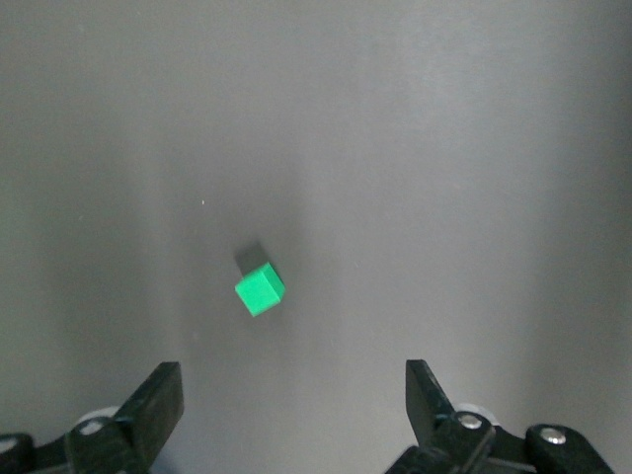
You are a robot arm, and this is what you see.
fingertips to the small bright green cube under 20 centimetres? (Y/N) N
